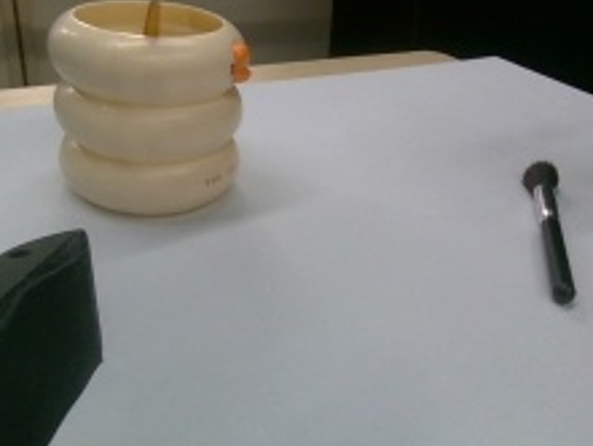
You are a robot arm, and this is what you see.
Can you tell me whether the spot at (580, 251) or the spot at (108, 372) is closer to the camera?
The spot at (108, 372).
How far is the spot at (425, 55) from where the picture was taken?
Approx. 77.4 centimeters.
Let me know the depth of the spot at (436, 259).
Approx. 32.4 centimeters.
